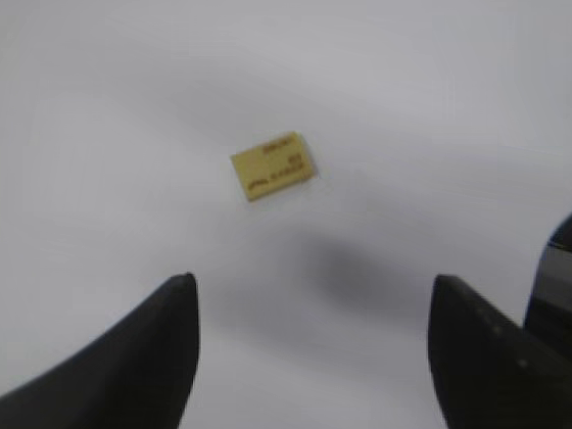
- the eraser side relative to gripper (left/right): left
- TCP to the eraser along tool axis: 11.0 centimeters
